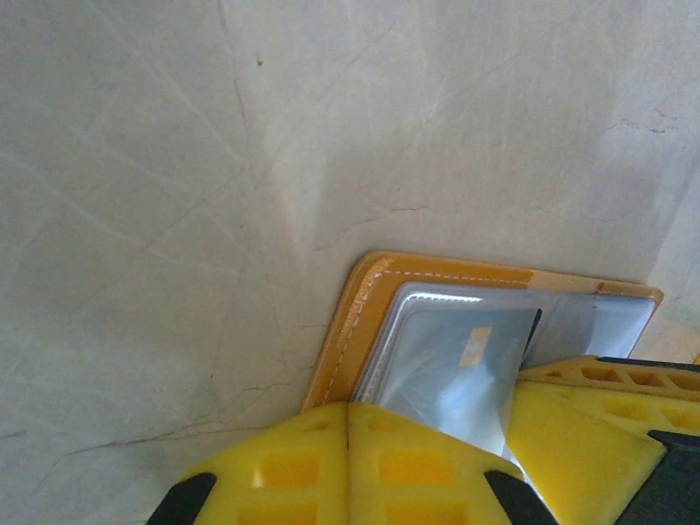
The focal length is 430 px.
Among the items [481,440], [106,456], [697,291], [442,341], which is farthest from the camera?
[697,291]

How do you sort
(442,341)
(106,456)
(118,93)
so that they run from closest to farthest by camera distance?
(118,93), (106,456), (442,341)

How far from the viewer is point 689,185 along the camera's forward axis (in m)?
0.153

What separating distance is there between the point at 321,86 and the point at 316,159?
0.034 ft

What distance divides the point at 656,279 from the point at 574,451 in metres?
0.111

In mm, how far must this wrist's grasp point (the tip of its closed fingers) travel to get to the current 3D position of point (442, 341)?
29

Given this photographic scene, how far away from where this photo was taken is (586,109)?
9.9 cm

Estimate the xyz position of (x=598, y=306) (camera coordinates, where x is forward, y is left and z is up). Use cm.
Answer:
(14.4, -8.6, -1.5)

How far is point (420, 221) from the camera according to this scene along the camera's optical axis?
0.277 ft

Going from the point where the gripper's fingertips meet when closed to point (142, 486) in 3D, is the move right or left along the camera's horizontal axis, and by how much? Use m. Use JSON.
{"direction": "left", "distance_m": 0.037}

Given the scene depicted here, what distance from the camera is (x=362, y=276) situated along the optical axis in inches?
3.14

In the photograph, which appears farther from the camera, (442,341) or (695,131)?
(695,131)

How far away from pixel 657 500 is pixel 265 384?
0.300ft

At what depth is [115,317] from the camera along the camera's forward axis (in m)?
0.060

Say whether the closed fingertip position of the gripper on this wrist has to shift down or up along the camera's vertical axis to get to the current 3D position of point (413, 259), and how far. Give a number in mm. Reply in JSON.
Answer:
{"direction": "up", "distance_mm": 36}

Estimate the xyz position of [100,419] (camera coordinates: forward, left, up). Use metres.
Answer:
(0.065, 0.037, -0.024)

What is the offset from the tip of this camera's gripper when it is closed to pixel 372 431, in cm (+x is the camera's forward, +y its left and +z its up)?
(-1.7, -0.4, 0.5)

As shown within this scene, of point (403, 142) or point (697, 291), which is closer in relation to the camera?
point (403, 142)

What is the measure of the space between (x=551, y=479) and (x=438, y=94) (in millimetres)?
100

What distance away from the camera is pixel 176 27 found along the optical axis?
49mm

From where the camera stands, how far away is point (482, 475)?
6.2 cm

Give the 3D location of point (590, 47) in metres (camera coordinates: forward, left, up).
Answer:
(0.089, -0.052, 0.046)

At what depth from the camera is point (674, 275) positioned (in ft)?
0.620

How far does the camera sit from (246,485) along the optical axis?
61 mm

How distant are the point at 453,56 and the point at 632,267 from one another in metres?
0.129

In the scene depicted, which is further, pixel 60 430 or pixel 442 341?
pixel 442 341
